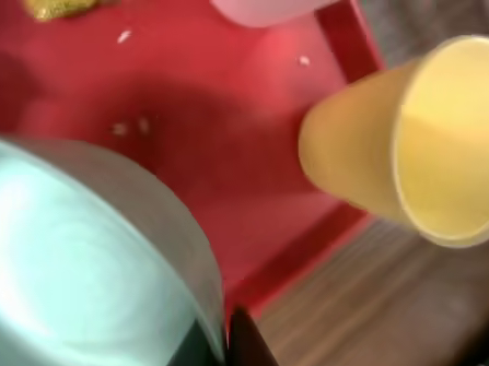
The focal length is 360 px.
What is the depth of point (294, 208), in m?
0.209
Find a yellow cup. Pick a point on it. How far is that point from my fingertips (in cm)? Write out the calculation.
Where the fingertips would meet: pixel (223, 323), depth ≈ 9.5 cm
Yellow cup: pixel (445, 142), depth ≈ 16.4 cm
Ahead = object depth - fingertip depth = 16.4 - 9.5 = 6.9 cm
Right of the fingertips ≈ 10.3 cm
Down from the fingertips ≈ -5.9 cm
Distance = √(ahead² + right² + down²) = √(6.9² + 10.3² + (-5.9)²) = 13.7 cm
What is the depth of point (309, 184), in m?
0.209
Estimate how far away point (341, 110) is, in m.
0.158
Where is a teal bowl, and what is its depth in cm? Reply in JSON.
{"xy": [41, 272], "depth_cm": 10.5}
